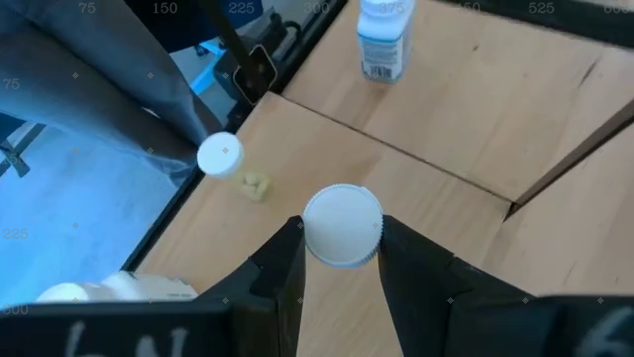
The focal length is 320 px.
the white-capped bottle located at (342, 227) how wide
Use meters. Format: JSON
{"answer_m": 0.023}
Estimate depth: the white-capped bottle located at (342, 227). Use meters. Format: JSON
{"answer_m": 0.095}
